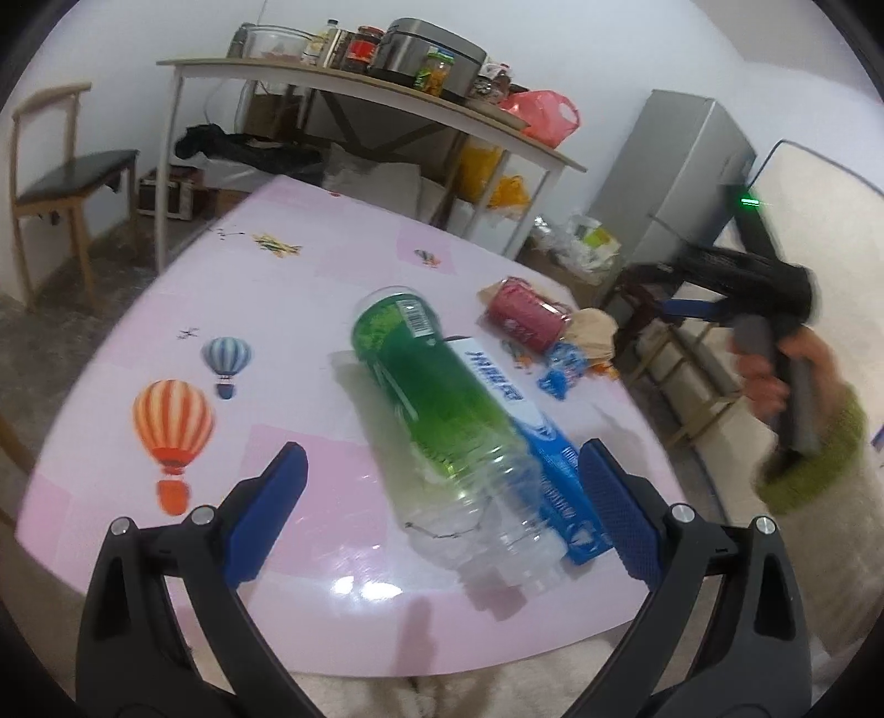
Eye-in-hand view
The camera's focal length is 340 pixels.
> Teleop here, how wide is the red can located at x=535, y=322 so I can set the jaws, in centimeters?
Roughly 5.9 cm.
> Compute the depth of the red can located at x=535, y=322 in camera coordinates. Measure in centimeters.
I'd say 37.4 cm.
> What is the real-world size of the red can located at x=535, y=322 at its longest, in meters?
Around 0.087 m, longest side.
